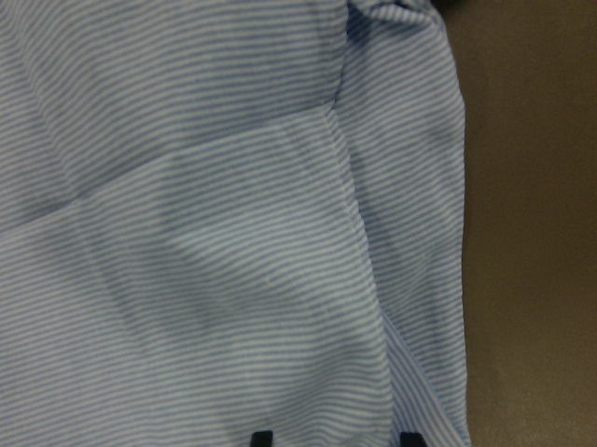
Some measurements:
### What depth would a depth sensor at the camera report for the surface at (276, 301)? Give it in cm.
14.9 centimetres.

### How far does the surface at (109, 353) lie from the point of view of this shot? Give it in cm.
16.5 centimetres.

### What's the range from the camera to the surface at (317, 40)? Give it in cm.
14.5 centimetres.

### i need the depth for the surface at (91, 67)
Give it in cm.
13.9 centimetres.

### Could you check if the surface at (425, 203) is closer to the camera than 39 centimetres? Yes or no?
Yes.

